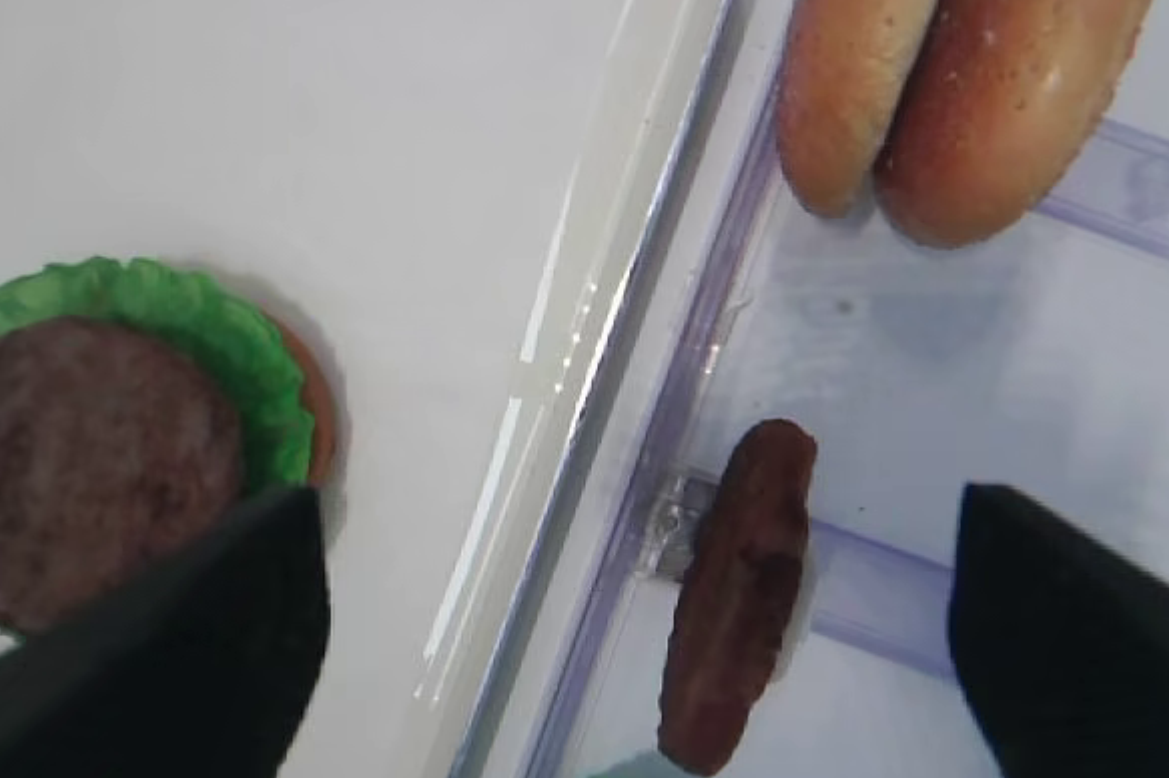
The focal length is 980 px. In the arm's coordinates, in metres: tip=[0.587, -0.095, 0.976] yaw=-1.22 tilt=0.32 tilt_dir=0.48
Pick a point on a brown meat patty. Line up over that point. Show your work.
Brown meat patty: at (117, 438)
Going straight down, the gripper lands at: (660, 390)
Offset right in the picture ~ -0.145 m
Offset up in the picture ~ -0.010 m
Picture right, in the arm's axes = (cos(yaw), sin(yaw)) = (cos(-1.22), sin(-1.22)) = (0.344, -0.939)
Picture up, in the arm's axes = (-sin(yaw), cos(yaw)) = (0.939, 0.344)
Move = offset right * picture right + offset up * picture up = -0.145 * (0.344, -0.939) + (-0.010) * (0.939, 0.344) = (-0.059, 0.133) m
Goal = tip + move = (0.587, -0.095) + (-0.059, 0.133) = (0.528, 0.038) m
Distance to move = sqrt((-0.059)**2 + 0.133**2) = 0.145 m
Lined up before moving (within 0.02 m)? 0.145 >= 0.02, so no
